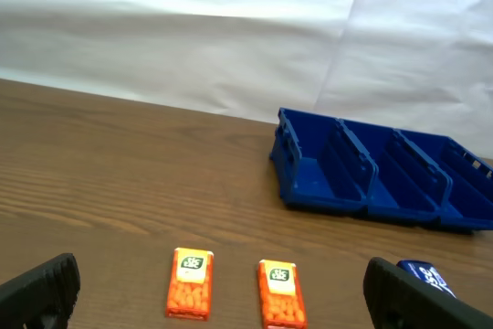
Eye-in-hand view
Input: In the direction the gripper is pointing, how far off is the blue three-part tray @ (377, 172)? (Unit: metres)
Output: 0.260 metres
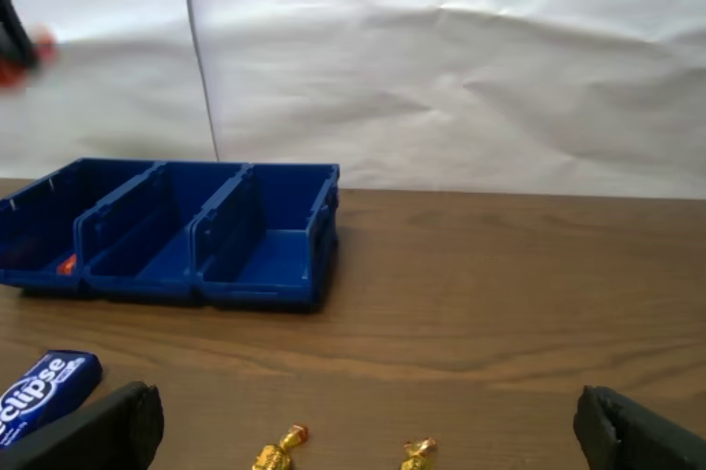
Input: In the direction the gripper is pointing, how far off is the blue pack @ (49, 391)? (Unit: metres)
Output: 0.126 metres
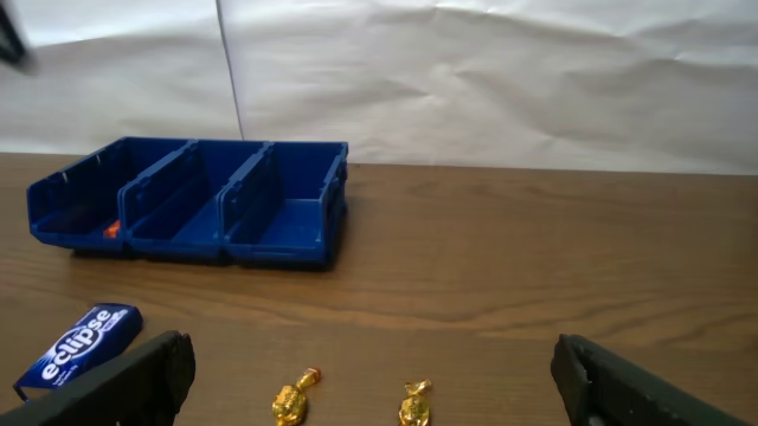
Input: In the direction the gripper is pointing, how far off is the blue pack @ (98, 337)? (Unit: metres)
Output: 0.127 metres
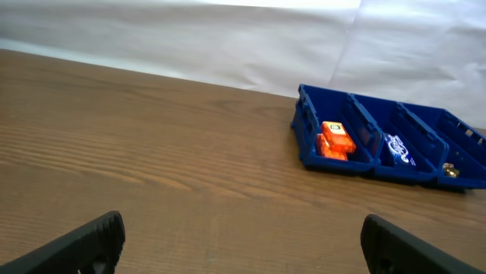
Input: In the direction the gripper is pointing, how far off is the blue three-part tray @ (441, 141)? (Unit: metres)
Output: 0.268 metres
